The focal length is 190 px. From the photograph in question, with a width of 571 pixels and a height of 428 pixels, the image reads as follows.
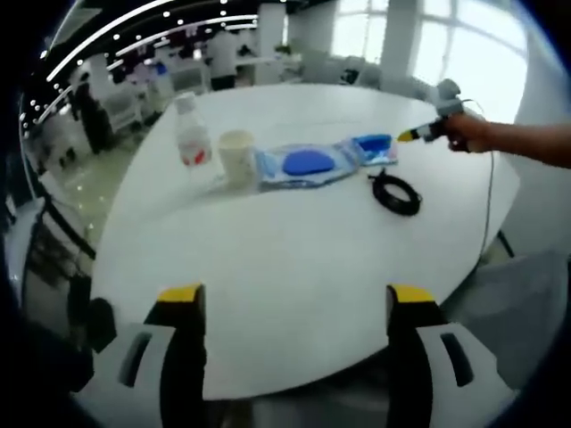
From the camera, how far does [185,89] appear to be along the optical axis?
161.8cm

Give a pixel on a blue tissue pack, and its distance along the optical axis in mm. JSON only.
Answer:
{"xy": [373, 147], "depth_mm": 421}

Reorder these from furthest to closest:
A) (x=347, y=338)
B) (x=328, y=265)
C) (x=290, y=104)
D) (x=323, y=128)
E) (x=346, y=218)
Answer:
(x=290, y=104), (x=323, y=128), (x=346, y=218), (x=328, y=265), (x=347, y=338)

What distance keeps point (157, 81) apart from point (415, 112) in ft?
12.674

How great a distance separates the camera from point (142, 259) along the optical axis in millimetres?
221

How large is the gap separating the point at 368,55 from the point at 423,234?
3.598 metres

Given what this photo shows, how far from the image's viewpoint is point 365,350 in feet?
0.546

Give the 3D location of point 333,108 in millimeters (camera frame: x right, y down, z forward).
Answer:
(161, -406, 667)

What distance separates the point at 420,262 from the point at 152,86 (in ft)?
12.900

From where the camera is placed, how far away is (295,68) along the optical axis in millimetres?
2512

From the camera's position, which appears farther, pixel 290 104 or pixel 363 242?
pixel 290 104

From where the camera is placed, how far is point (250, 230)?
10.79 inches

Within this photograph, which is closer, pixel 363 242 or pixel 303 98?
pixel 363 242

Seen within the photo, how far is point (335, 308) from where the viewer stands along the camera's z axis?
0.204m

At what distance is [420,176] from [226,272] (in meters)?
0.480

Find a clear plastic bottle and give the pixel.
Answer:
(192, 138)

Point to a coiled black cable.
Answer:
[397, 193]

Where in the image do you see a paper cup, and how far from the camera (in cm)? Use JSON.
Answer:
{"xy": [236, 156], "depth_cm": 28.6}

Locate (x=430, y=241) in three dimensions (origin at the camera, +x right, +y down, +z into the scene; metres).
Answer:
(0.248, 0.055, 0.274)

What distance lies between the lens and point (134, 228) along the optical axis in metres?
0.255

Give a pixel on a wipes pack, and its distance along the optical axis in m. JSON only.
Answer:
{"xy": [304, 165], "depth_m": 0.365}

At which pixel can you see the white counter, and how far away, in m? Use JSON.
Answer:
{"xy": [294, 267], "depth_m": 0.239}

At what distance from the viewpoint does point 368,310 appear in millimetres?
201
